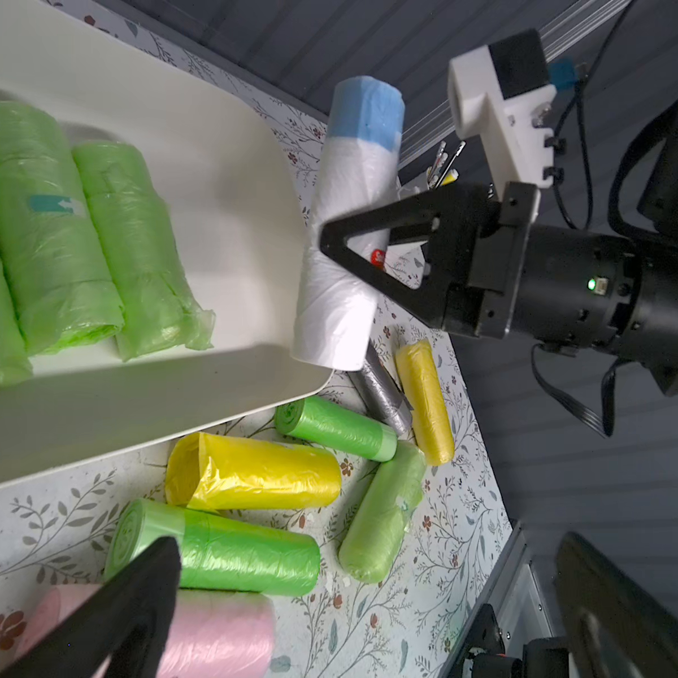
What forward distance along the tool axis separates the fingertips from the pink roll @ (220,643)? 63 millimetres.
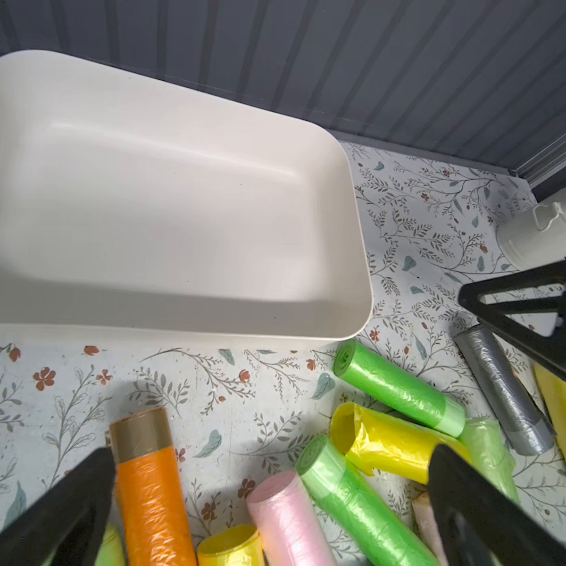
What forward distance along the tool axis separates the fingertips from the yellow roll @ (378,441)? 135 millimetres.
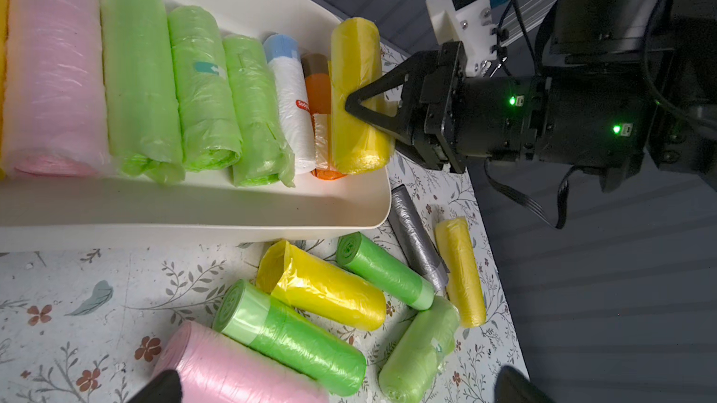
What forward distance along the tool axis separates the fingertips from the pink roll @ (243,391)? 80 millimetres.
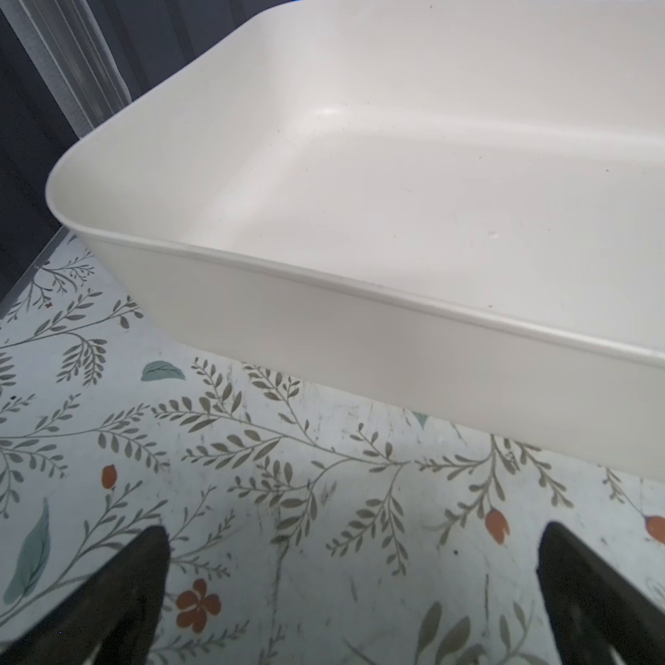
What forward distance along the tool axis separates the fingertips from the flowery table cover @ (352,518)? 32 millimetres.
